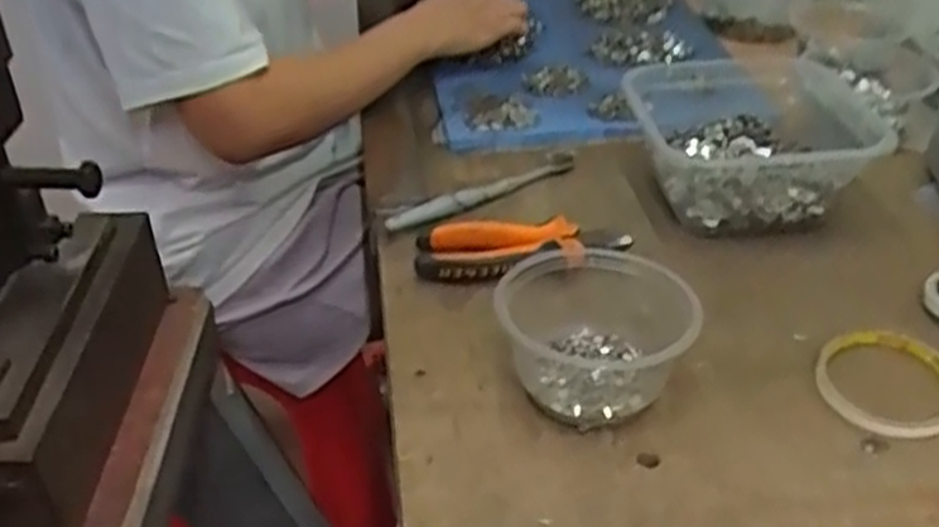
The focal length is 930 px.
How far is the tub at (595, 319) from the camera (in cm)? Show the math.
Edge pixels: (495, 315), (703, 315)
True size across the view ≈ 12.5 cm
Apparent size = 703 − 495 = 208 px
Distance = focal length × true size / apparent size = 930 × 12.5 / 208 = 55.9 cm
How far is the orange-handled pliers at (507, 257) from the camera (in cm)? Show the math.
Edge pixels: (415, 271), (633, 237)
True size across the view ≈ 15.8 cm
Apparent size = √((633 − 415)² + (271 − 237)²) = 221 px
Distance = focal length × true size / apparent size = 930 × 15.8 / 221 = 66.5 cm
